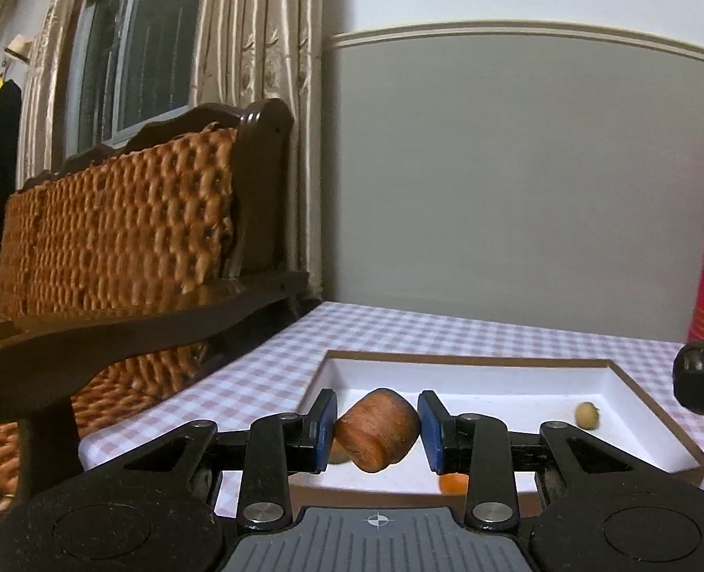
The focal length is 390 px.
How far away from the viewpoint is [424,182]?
27.38 inches

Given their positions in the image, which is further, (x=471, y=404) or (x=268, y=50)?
(x=268, y=50)

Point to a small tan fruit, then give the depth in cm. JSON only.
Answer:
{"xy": [585, 415], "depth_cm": 30.8}

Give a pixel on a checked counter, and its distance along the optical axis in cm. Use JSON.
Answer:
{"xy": [389, 331], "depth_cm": 60.6}

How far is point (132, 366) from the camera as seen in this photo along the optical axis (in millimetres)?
720

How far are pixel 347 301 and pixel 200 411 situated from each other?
0.478 m

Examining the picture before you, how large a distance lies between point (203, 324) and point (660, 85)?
847 mm

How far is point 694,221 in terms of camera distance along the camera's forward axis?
48.4 centimetres

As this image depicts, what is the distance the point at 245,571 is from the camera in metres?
0.045

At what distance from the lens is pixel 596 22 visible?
1.628 feet

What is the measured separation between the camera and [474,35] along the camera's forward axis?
1.937 ft

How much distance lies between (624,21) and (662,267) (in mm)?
477

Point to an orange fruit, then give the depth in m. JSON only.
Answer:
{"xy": [453, 483], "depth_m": 0.243}

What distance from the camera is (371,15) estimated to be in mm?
683

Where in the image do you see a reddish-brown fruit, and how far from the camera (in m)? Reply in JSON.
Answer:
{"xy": [377, 437], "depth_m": 0.123}

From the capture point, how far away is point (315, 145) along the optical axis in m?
0.723

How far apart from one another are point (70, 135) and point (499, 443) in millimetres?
2058

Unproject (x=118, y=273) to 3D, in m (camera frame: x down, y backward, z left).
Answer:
(-0.032, -0.750, 0.514)

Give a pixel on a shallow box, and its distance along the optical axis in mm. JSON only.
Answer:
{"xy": [656, 415], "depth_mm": 262}

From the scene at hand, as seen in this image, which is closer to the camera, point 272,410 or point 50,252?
point 272,410

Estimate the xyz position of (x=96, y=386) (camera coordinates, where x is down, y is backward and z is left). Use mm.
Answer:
(211, -702, 564)
